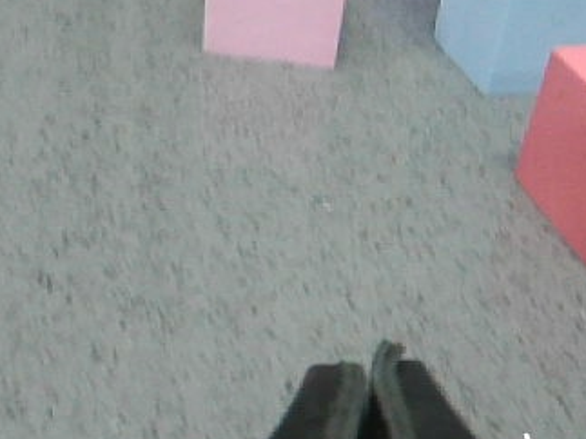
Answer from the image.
The depth of pixel <296, 254> is 12.4 inches.
The depth of pixel <115, 57> is 16.1 inches.
As far as I can tell, pixel <68, 260> is 11.8 inches from the camera.
Pixel <358, 155> sits 14.5 inches from the camera.
Taking depth into account, pixel <68, 260> and pixel <345, 300> are 3.6 inches apart.
